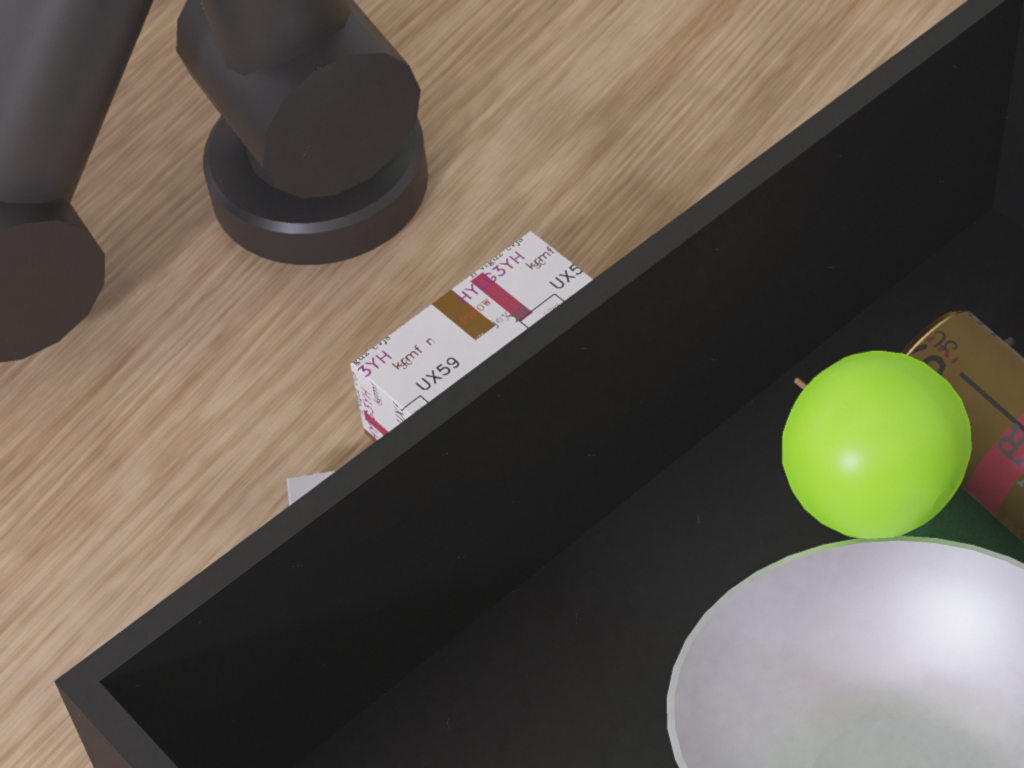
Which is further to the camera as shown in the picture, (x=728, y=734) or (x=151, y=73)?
(x=151, y=73)

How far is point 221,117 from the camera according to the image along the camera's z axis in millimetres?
1312

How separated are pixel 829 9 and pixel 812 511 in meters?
0.49

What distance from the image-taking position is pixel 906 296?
123.6 cm

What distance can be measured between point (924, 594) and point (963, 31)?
0.30 meters

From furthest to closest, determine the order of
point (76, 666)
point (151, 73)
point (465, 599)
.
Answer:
point (151, 73) > point (465, 599) > point (76, 666)

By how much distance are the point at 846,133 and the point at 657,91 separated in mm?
264

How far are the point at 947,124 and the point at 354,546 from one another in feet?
1.29

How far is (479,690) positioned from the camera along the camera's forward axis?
110.6cm

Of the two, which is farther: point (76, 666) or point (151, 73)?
point (151, 73)

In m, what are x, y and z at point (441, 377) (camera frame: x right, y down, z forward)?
(-0.036, -0.003, 1.148)

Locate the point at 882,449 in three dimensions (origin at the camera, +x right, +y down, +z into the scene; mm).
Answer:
(155, 27, 950)

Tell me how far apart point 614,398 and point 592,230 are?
0.21 metres

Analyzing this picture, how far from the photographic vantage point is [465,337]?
3.816ft

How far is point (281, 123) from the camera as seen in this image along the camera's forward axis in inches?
46.81

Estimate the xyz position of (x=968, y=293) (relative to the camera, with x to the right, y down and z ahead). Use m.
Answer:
(0.248, -0.049, 1.235)

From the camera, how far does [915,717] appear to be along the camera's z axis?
0.98 m

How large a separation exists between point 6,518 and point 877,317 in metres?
0.48

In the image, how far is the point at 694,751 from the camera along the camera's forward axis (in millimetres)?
931

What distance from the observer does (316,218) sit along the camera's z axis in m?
1.26

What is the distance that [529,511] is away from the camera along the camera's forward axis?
43.39 inches

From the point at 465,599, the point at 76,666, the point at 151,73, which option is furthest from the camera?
the point at 151,73

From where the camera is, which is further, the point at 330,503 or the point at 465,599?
the point at 465,599
